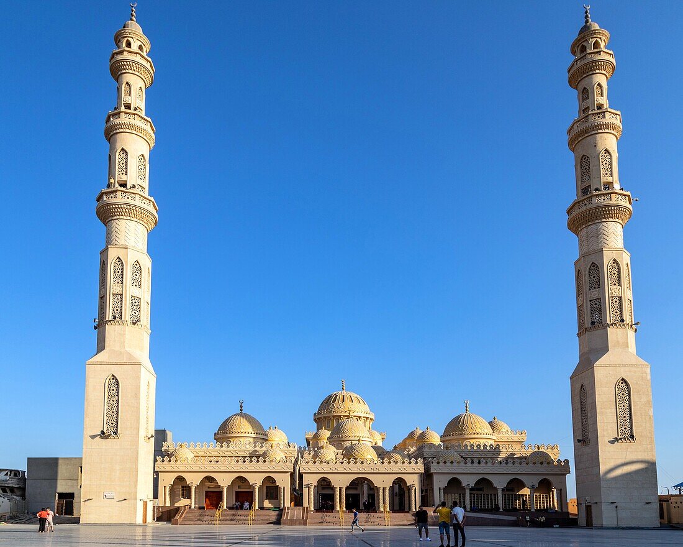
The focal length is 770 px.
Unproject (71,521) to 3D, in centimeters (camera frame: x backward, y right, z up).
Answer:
(-3738, -1308, -1200)

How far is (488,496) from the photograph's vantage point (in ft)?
148

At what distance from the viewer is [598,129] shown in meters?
39.7

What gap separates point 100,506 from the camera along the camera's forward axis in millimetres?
34875

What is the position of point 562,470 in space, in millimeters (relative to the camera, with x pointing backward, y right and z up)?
(-43312, 12372, -11049)

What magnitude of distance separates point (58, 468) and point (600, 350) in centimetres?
3115

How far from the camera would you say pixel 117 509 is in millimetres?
34875

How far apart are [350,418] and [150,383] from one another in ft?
67.4

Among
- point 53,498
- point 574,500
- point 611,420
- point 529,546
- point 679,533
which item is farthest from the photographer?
point 574,500

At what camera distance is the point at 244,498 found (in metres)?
45.9

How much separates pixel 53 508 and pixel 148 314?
14.6 m

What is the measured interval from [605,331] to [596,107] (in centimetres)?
1192

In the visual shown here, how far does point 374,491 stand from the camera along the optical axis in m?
47.9

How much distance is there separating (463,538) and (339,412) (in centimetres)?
3950

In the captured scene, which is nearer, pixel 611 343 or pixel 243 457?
pixel 611 343

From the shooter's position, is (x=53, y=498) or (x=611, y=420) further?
(x=53, y=498)

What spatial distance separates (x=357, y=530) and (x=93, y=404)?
47.2ft

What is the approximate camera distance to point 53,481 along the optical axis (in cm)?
4534

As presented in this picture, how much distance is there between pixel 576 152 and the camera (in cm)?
4100

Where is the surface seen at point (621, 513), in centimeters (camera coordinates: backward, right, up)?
(-3462, 1256, -1075)

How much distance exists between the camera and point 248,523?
122ft

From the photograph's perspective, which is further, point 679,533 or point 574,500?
point 574,500

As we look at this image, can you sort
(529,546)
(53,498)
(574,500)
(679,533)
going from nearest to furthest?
(529,546), (679,533), (53,498), (574,500)
